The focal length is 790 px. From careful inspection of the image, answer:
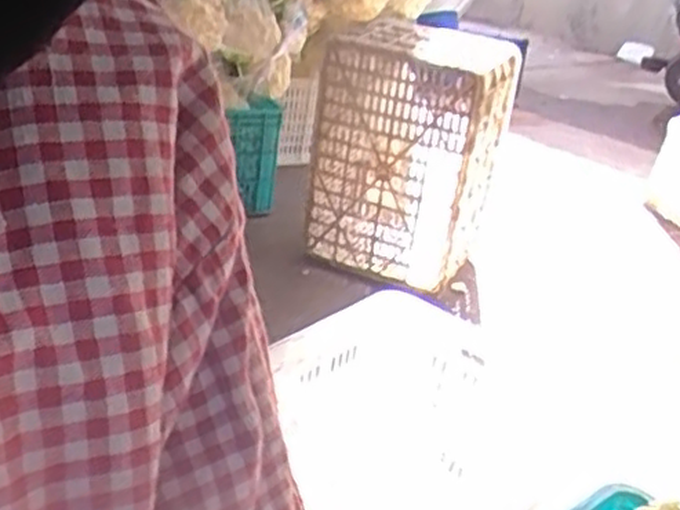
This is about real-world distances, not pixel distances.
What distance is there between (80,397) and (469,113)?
1387 mm

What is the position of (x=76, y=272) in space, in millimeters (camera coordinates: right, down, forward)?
(-53, 4, 161)

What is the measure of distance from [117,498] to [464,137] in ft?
4.568

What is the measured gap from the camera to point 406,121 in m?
1.526

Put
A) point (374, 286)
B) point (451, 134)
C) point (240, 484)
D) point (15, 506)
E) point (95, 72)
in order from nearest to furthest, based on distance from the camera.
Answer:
1. point (15, 506)
2. point (95, 72)
3. point (240, 484)
4. point (451, 134)
5. point (374, 286)

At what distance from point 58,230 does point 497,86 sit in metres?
1.472

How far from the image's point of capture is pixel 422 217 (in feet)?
5.109

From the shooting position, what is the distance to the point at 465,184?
1.545 meters

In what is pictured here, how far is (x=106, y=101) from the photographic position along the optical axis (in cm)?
17.1

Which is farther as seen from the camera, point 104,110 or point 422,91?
point 422,91

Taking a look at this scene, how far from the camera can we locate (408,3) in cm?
198.9

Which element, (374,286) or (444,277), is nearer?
(444,277)

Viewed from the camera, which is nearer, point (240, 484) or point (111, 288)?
point (111, 288)

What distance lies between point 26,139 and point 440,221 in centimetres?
141.8

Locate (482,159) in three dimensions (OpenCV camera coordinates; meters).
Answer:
(0.289, -0.195, 1.611)

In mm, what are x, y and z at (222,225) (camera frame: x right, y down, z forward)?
(-30, -8, 206)

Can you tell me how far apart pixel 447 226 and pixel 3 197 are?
1.433 metres

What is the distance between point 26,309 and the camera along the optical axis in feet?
0.508

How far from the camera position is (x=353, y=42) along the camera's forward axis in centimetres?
157.9

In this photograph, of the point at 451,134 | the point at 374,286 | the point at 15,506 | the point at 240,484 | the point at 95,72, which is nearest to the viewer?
the point at 15,506

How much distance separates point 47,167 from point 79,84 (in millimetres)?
21

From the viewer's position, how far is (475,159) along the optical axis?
1577 mm

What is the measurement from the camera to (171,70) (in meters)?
0.185
